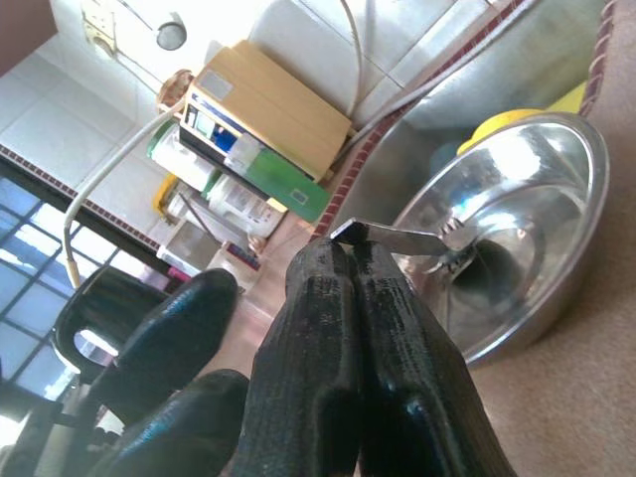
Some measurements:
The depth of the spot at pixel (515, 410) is 136 millimeters.
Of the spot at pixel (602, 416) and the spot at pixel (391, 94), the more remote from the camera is the spot at pixel (391, 94).
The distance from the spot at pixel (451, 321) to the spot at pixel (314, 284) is 147 millimeters.
